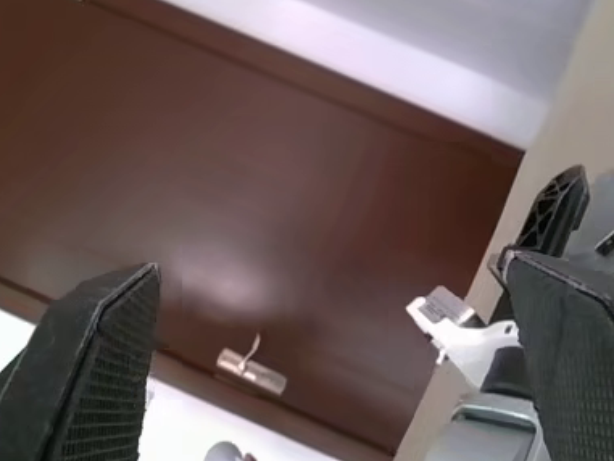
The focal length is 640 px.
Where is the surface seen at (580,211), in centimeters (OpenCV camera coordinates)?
(14.8, -1.0, 34.9)

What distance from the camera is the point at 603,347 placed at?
7.7 centimetres

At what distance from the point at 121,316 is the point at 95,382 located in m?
0.013

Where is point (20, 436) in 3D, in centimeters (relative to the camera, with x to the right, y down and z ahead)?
(-2.8, 2.0, 6.2)

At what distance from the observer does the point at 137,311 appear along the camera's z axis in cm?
9.2

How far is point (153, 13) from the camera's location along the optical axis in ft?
4.420

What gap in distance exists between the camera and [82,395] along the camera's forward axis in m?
0.068

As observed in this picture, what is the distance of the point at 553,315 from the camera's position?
0.092m

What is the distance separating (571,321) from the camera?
8.6cm

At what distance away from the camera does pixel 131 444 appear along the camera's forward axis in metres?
0.087

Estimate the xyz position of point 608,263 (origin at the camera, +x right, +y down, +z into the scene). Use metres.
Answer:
(0.149, 0.017, 0.321)

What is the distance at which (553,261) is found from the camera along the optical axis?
0.324 feet

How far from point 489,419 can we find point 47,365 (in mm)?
249

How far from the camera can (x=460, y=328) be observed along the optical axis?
0.359 m

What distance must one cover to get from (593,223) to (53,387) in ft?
1.105

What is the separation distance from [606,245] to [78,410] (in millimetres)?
318
